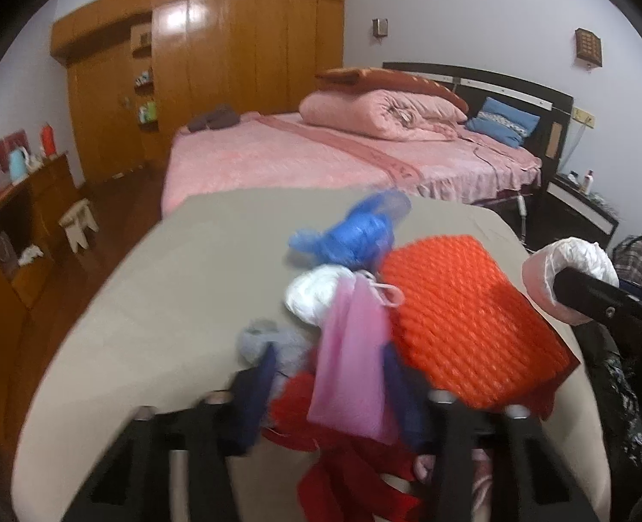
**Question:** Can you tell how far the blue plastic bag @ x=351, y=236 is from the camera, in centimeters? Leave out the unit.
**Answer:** 19.6

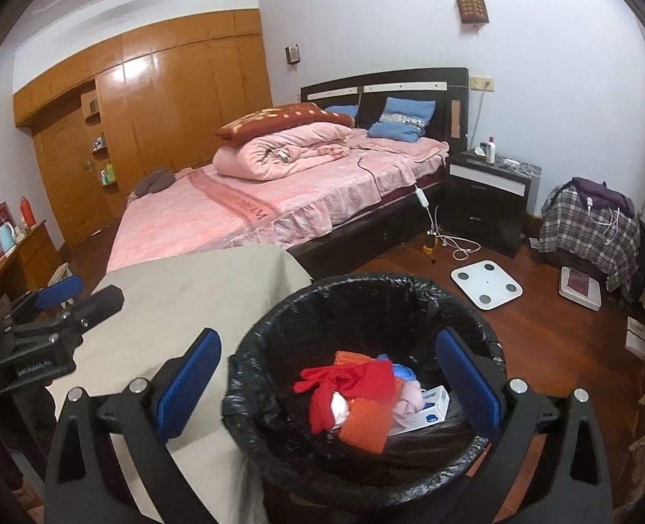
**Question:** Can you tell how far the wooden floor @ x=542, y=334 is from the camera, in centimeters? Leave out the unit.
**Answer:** 74.6

